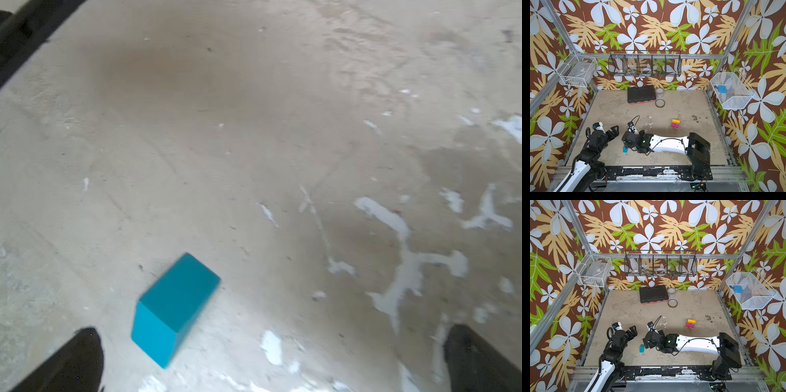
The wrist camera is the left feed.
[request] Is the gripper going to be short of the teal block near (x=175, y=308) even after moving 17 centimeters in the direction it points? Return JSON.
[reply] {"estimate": false}
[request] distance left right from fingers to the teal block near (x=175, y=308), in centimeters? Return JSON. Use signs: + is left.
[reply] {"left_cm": 5.3}
